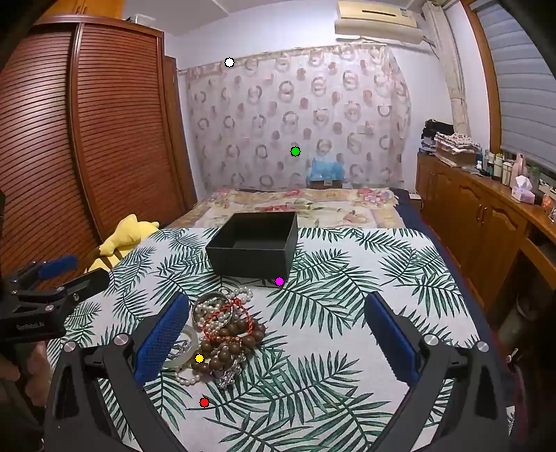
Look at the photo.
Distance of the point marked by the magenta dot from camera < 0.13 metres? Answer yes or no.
No
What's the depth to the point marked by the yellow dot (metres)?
0.204 metres
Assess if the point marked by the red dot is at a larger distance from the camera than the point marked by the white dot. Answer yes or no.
No
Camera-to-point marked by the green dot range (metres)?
2.045 metres
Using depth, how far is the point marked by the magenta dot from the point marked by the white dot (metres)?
2.356 metres
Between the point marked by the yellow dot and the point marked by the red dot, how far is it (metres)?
0.055 metres
